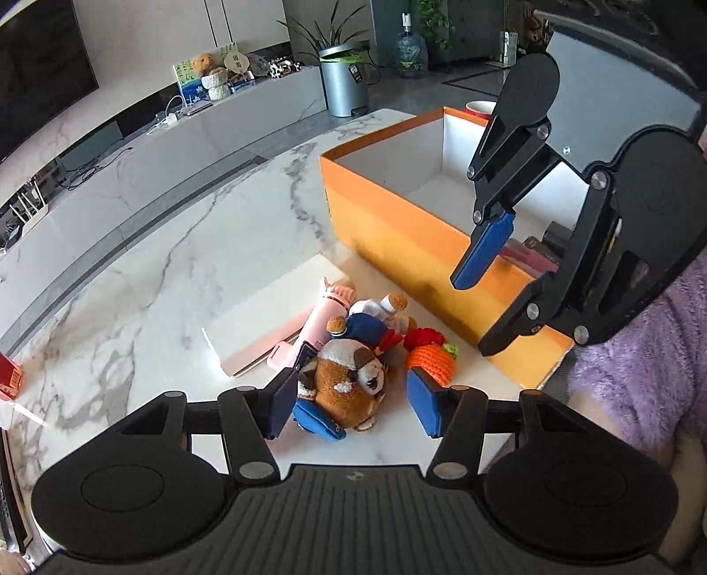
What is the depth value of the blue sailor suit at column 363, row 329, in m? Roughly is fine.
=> 0.24 metres.
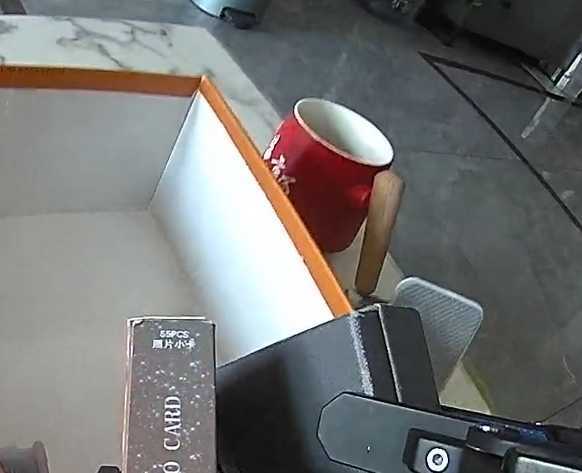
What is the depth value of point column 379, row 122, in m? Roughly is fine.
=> 1.60 metres.
